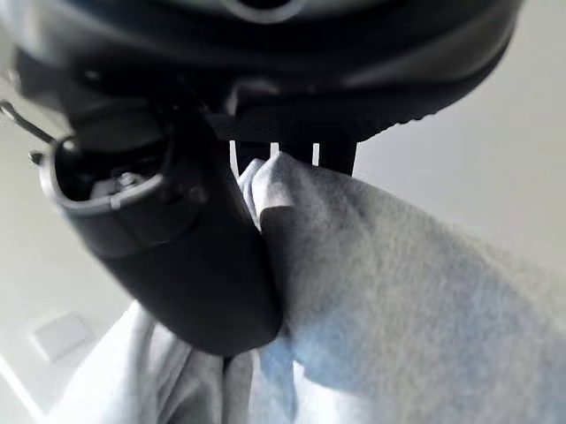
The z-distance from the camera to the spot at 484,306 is 0.088 metres.
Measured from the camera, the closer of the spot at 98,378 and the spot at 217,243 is the spot at 217,243.
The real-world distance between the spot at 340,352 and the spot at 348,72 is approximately 0.076 metres.
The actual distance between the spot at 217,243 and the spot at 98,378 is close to 0.068 metres.
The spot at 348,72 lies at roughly 0.060 metres from the camera.
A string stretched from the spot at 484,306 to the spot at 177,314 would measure 0.095 metres.
